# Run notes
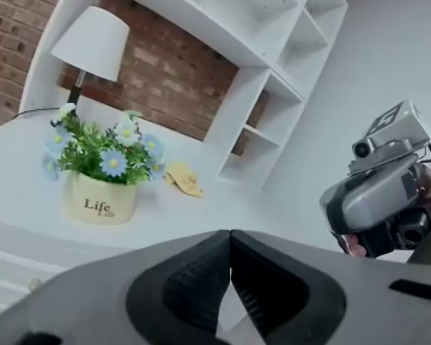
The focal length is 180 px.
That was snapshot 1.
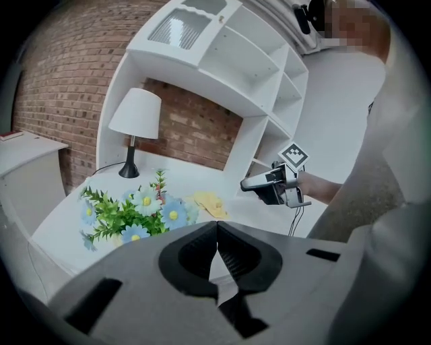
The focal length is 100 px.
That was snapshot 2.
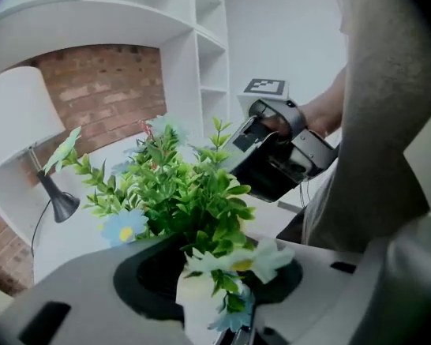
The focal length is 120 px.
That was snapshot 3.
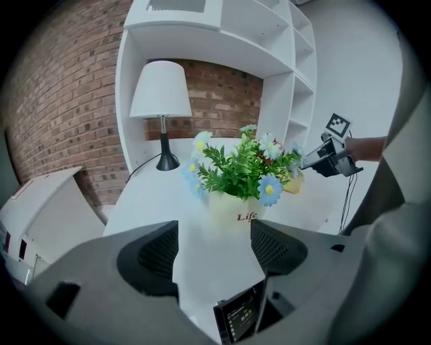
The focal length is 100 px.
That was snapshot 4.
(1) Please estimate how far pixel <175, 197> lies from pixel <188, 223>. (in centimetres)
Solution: 8.7cm
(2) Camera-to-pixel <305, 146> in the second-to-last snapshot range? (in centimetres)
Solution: 11.6cm
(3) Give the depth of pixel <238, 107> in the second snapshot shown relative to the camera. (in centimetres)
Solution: 53.6cm
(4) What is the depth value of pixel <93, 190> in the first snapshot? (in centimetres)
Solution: 24.7cm
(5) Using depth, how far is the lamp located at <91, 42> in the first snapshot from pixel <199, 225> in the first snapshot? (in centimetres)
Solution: 54.0cm
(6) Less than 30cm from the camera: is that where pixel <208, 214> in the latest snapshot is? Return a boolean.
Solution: true
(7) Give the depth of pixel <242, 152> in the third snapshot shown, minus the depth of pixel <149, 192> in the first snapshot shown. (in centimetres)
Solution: -31.8cm
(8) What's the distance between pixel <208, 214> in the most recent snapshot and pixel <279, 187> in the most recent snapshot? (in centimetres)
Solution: 16.2cm
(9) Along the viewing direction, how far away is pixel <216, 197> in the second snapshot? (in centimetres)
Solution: 40.8cm
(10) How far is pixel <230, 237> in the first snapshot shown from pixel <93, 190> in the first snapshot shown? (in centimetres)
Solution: 23.8cm
